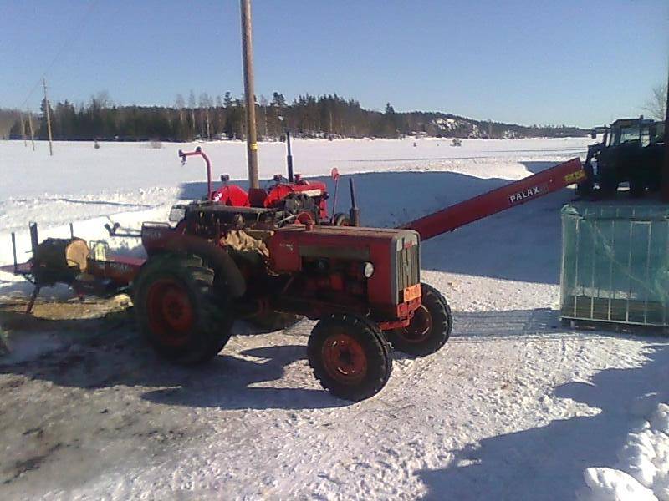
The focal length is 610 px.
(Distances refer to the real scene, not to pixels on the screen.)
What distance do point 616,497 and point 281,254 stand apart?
3.46 m

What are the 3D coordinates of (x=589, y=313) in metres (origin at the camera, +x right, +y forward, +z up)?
(2.83, 6.82, -0.70)

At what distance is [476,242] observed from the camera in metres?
12.5

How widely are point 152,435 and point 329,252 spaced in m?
2.08

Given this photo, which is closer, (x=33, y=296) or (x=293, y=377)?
(x=293, y=377)

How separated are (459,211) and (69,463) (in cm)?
551

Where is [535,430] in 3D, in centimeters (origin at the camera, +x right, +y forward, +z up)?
(146, 445, -131)

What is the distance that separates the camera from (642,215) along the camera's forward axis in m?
6.74

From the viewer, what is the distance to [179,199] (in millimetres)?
17062

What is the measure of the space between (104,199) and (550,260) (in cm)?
1261

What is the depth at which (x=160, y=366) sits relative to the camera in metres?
5.95

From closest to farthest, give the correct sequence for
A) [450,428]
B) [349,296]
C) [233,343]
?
[450,428] < [349,296] < [233,343]

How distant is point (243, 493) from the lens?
3766 millimetres

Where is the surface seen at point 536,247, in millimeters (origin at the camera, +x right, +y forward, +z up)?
(3808, 11586, 55)

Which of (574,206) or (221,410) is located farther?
(574,206)

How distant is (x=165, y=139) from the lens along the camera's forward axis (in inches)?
2685

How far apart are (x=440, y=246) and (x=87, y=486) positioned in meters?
9.23

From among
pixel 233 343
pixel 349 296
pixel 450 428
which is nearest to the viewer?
pixel 450 428

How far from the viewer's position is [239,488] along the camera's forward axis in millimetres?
3820

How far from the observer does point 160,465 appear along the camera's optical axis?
13.5ft

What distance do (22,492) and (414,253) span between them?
11.5 ft

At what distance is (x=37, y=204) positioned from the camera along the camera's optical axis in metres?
15.6
